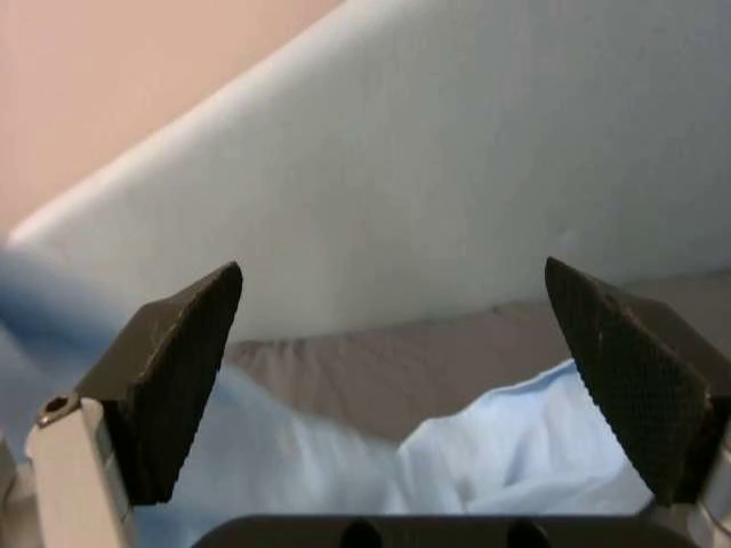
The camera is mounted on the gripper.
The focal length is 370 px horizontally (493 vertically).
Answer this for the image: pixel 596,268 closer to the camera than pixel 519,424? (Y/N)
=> N
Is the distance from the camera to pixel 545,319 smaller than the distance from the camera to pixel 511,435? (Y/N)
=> N
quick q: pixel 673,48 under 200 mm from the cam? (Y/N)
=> N
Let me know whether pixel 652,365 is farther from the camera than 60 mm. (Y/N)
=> Y
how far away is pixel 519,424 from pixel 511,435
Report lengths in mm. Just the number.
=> 13
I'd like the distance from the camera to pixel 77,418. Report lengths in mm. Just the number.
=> 68
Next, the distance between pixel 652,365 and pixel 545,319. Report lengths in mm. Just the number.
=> 466
